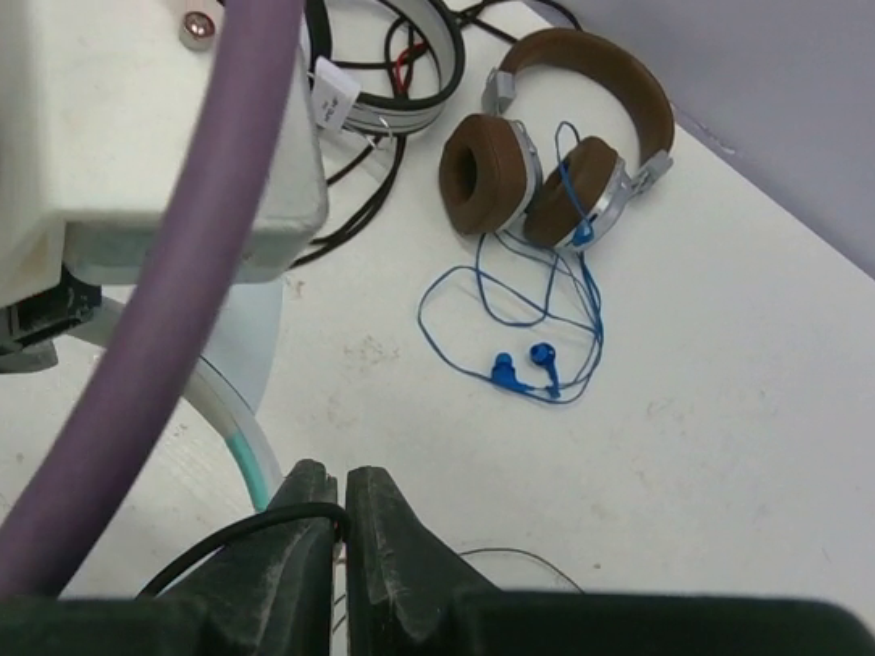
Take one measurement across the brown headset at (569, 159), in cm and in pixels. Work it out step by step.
True size ~ 13.3 cm
Endpoints: (483, 102), (630, 200)
Apparent size = sqrt((630 - 483)**2 + (200 - 102)**2) = 177 px
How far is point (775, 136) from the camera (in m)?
0.557
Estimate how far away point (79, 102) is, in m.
0.096
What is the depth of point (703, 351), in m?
0.526
